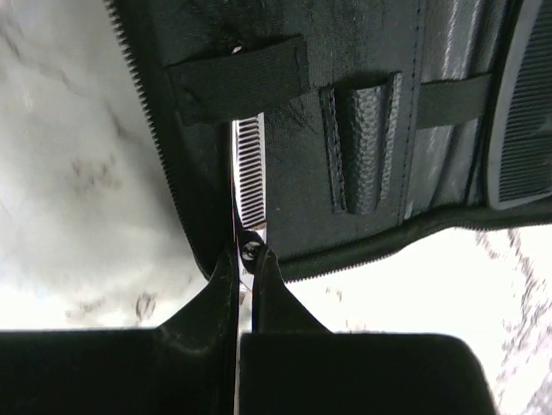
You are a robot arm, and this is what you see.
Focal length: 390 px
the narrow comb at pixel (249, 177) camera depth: 13.5 centimetres.
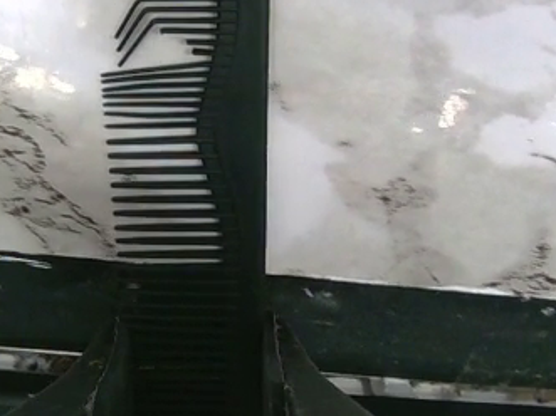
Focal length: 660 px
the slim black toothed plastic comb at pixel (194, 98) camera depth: 11.4 centimetres.
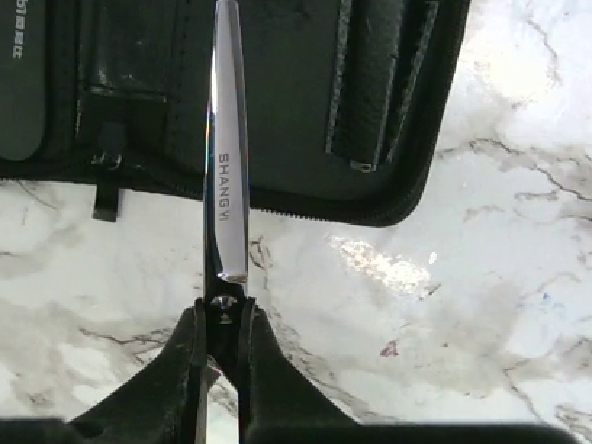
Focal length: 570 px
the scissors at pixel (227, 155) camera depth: 13.0 centimetres.
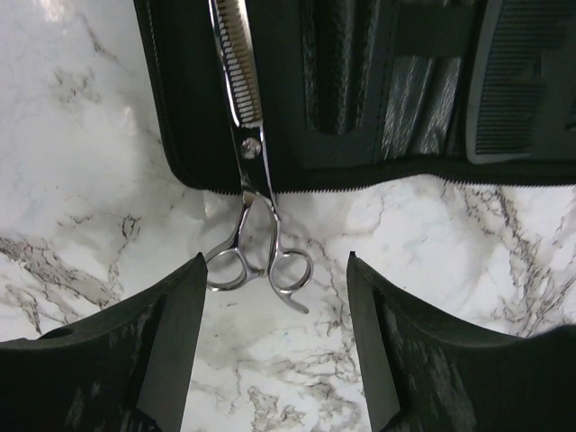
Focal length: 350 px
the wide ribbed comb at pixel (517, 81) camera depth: 14.4 centimetres.
